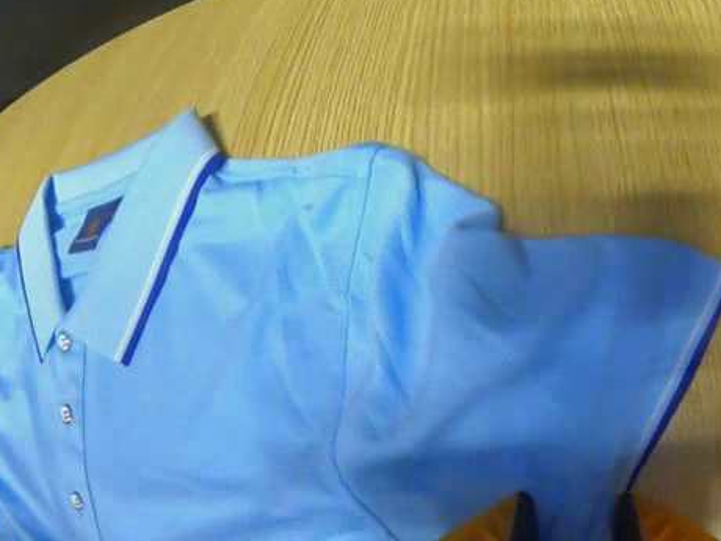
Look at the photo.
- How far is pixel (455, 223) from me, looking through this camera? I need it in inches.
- 5.9 inches
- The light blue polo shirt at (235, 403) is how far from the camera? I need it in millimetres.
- 164 millimetres
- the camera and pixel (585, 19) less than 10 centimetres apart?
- no
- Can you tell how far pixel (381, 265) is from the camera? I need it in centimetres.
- 15.3 centimetres
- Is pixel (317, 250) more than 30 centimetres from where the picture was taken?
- no
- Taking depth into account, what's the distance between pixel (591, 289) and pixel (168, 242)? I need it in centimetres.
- 16.0 centimetres
